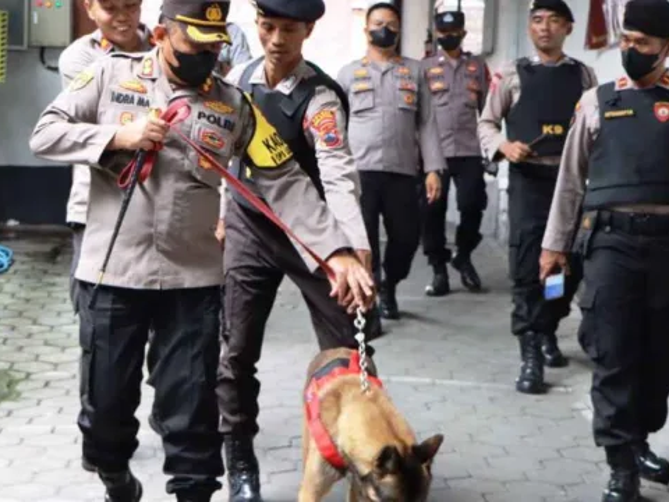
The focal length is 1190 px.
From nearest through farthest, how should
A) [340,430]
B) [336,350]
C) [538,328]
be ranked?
[340,430]
[336,350]
[538,328]

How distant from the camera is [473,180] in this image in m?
10.0

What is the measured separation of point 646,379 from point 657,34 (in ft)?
4.91

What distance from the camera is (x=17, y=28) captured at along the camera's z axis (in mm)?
12195

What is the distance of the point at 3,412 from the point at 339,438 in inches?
127

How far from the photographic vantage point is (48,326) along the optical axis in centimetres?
861

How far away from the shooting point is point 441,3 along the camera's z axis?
536 inches

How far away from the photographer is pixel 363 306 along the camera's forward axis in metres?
3.98

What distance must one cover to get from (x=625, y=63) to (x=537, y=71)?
6.44ft

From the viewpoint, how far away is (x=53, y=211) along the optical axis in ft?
41.5

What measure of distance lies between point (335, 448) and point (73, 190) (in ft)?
6.19

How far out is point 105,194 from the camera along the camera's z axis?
4172 mm

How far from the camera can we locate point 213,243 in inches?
169

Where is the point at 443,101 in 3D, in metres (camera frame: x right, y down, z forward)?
(0.93, -1.27, 10.15)

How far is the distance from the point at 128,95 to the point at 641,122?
89.9 inches

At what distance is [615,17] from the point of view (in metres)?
8.73

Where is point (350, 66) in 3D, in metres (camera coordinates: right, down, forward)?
(0.12, -1.36, 8.75)

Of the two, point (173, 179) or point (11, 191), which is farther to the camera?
point (11, 191)

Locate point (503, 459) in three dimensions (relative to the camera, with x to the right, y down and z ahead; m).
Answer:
(0.84, 1.03, 5.92)

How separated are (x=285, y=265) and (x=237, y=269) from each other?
0.22m

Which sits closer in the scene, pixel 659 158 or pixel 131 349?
pixel 131 349

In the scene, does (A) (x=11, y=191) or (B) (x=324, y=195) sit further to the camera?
(A) (x=11, y=191)

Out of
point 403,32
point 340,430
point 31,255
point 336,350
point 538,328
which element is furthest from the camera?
point 403,32
